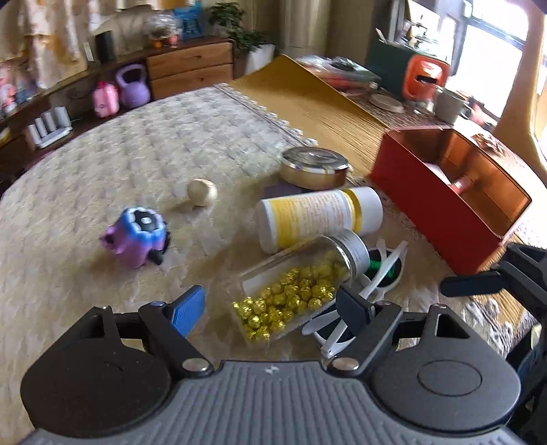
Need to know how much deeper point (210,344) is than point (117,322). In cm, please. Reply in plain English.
The difference in camera distance, point (210,344) minus point (117,322), is 8.7 centimeters.
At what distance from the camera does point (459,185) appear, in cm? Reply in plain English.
The estimated depth of point (459,185) from the camera is 27.2 centimeters.
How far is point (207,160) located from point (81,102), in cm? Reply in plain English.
Point (81,102) lies at a distance from point (207,160) of about 162.3 centimeters.
